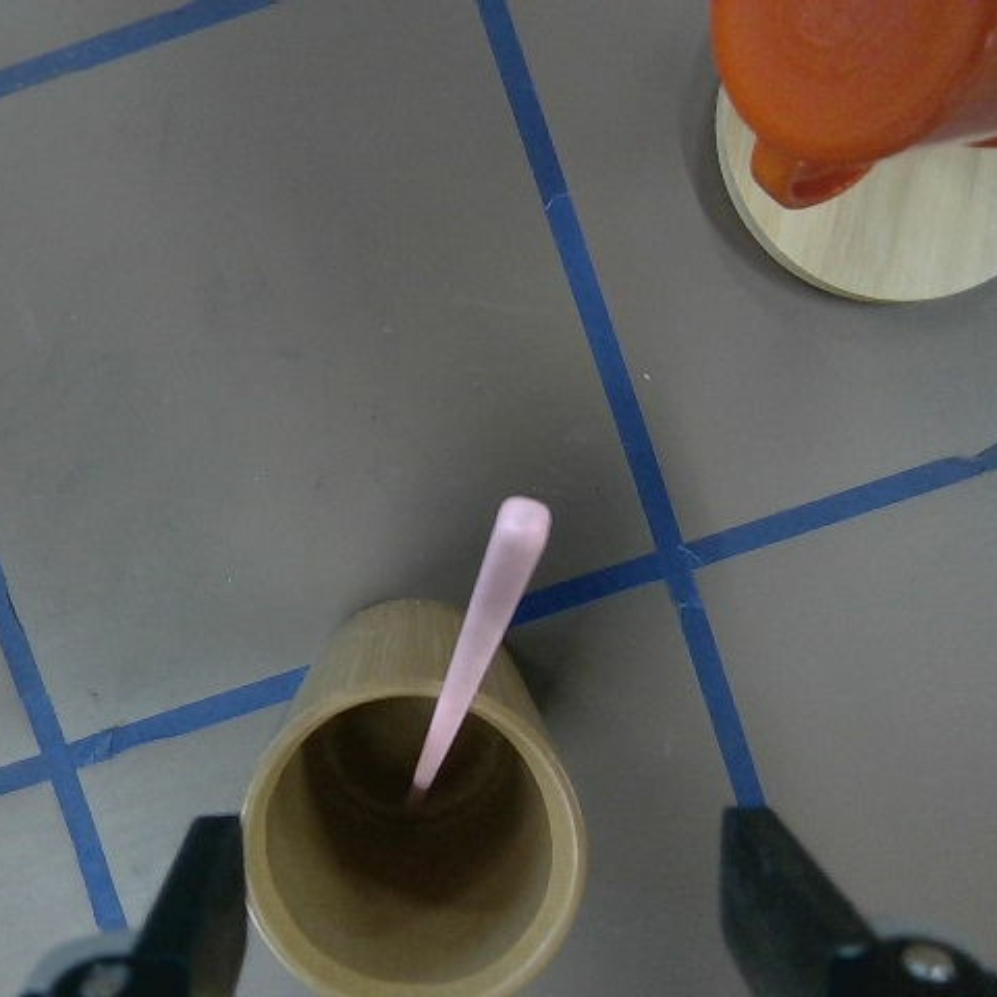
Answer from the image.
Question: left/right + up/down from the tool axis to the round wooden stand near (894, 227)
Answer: The offset is 15.4 cm right and 13.5 cm up.

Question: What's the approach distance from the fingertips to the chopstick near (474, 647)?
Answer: About 2.5 cm, forward only.

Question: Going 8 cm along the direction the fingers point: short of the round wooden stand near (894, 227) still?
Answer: yes

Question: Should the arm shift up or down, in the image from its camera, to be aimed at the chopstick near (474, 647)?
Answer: Head up to aim at the chopstick near (474, 647).

